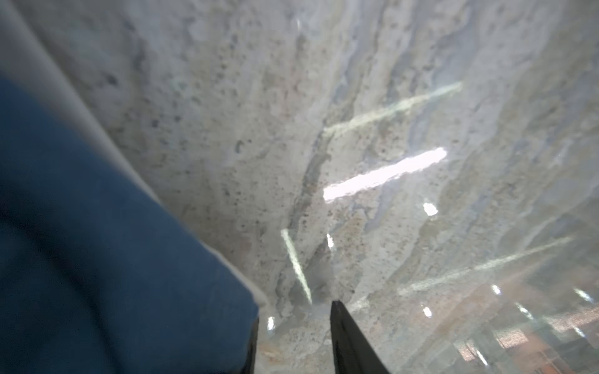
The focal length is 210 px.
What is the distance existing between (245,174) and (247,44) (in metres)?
0.031

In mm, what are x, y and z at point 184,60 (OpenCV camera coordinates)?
(-25, -27, 47)

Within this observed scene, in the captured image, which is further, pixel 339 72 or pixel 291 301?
pixel 291 301

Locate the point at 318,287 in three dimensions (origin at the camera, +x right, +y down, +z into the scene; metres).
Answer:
(0.010, 0.041, 0.094)

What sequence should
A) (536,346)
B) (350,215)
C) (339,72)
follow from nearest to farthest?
(339,72), (350,215), (536,346)

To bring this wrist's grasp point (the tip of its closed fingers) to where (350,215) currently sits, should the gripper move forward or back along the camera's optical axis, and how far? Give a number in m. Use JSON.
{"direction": "back", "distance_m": 0.020}

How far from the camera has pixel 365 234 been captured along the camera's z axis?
81 millimetres

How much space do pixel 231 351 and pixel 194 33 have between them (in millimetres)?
81

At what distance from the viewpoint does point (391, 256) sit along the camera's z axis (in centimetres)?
9.0

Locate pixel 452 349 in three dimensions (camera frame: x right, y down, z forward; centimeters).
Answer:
(11.4, 10.9, 15.1)

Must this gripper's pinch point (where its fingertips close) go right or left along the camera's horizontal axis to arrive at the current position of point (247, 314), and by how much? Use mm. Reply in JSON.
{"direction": "left", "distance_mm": 20}

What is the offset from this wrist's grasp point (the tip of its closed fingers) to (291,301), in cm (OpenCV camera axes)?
(-0.2, -0.2, 0.1)

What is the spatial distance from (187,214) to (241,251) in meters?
0.022

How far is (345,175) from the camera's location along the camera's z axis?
6.7 cm

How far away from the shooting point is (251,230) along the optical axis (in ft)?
0.240

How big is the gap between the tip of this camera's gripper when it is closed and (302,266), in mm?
23

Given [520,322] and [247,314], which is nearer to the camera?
[247,314]

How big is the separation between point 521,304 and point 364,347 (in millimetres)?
135

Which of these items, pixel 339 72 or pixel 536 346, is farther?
pixel 536 346

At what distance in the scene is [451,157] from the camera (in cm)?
6.9

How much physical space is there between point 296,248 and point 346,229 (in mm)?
20

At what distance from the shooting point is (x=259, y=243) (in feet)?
0.251

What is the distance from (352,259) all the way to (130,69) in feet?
0.294

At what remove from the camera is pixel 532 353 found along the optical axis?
0.177 metres

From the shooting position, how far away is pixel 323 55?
5.0 cm

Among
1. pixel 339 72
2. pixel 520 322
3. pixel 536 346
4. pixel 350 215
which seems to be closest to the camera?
pixel 339 72

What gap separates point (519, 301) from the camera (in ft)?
0.414
